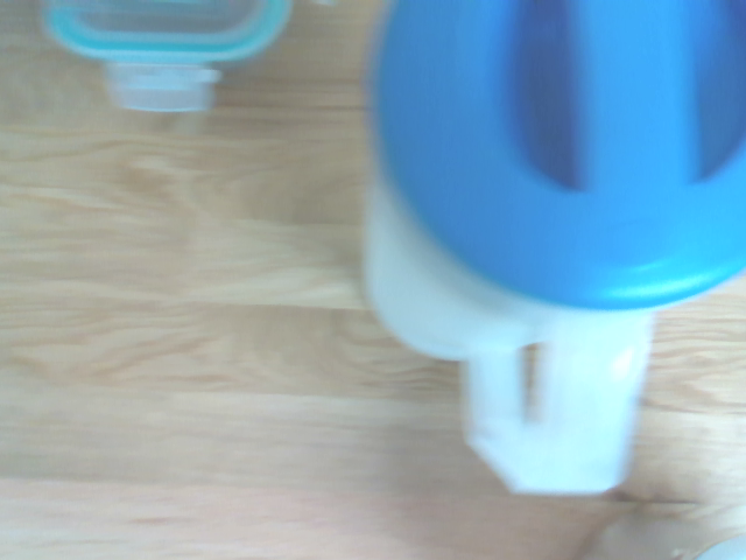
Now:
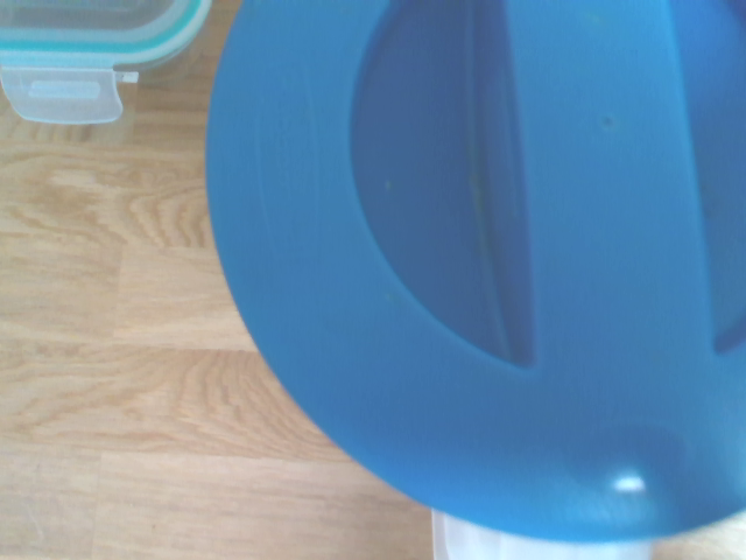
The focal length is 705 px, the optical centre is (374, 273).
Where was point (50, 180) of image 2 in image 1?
[133, 163]
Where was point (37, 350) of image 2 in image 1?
[118, 304]
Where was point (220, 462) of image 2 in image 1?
[273, 402]
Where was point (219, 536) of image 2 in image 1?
[272, 465]
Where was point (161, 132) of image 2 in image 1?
[227, 126]
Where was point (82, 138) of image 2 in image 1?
[161, 128]
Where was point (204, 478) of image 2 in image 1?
[259, 416]
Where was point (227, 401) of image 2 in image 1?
[280, 351]
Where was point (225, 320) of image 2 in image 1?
[279, 283]
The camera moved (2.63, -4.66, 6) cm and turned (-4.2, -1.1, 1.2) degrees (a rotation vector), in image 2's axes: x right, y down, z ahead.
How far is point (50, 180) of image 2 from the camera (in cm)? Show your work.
Match in image 1: (133, 163)
Lens distortion: small
Corrected for the turn = (133, 163) rotated by (4.2, 1.1, -1.2) degrees = (142, 115)
Parallax in x = 142 − 50 = 92 px
Pixels from centre = 142 − 374 = -232 px
Depth = (focal length × move right − pixels from centre × move ahead) / parallax = (705 × 2.63 − (-232) × 6) / 92 = (1854.15 − (-1392)) / 92 = 3246.15 / 92 = 35.3 cm
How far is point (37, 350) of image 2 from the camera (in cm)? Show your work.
Match in image 1: (118, 304)
Lens distortion: small
Corrected for the turn = (118, 304) rotated by (4.2, 1.1, -1.2) degrees = (134, 257)
Parallax in x = 134 − 37 = 97 px
Pixels from centre = 134 − 374 = -240 px
Depth = (focal length × move right − pixels from centre × move ahead) / parallax = (705 × 2.63 − (-240) × 6) / 97 = (1854.15 − (-1440)) / 97 = 3294.15 / 97 = 34.0 cm
